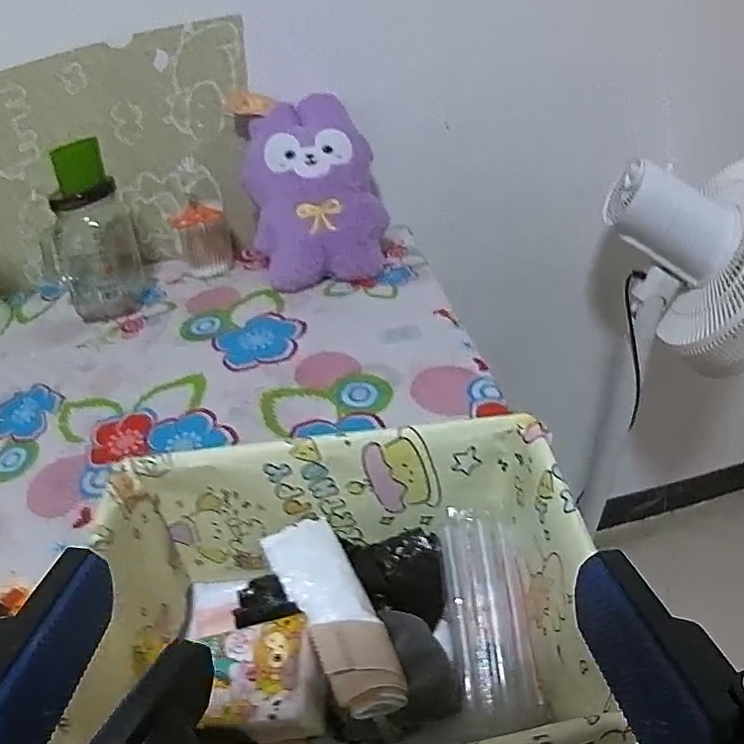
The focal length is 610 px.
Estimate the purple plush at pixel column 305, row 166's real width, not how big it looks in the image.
approximately 121 mm
